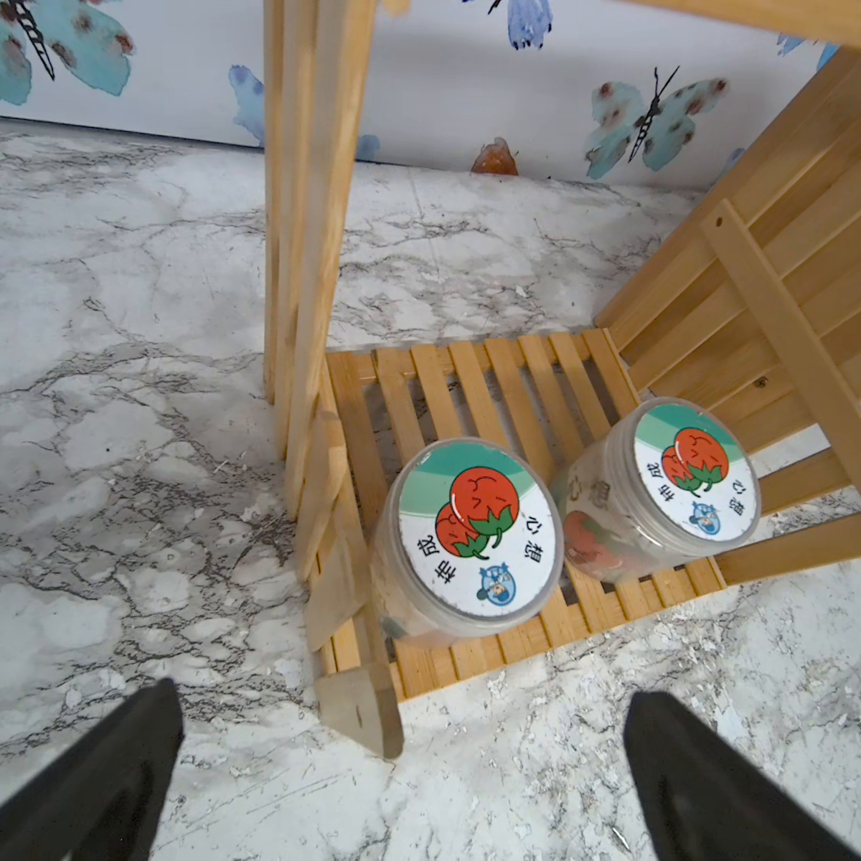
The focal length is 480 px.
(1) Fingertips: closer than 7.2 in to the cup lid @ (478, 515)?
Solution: yes
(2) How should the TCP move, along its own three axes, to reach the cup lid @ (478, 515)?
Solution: 1.4 in to the right, 1.5 in down and 4.5 in forward
